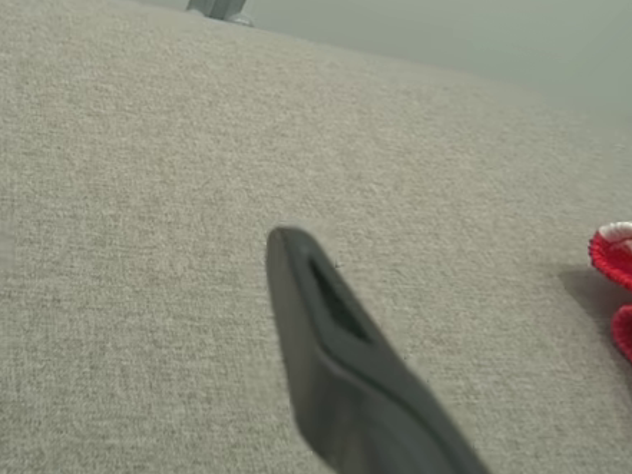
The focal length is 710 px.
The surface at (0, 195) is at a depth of 22.3 cm.
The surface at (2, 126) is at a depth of 24.8 cm.
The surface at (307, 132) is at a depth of 35.3 cm.
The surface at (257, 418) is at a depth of 21.6 cm.
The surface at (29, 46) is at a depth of 30.0 cm.
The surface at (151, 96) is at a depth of 31.2 cm.
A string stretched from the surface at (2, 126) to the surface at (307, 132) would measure 15.4 cm.
